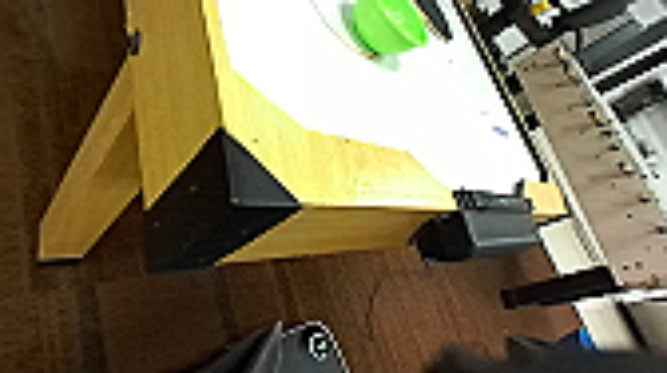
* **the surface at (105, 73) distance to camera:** 42.2 in
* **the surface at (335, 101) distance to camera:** 14.1 in
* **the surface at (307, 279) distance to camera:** 49.4 in
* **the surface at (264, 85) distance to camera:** 11.5 in
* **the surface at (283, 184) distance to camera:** 10.0 in
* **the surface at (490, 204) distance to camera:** 16.8 in
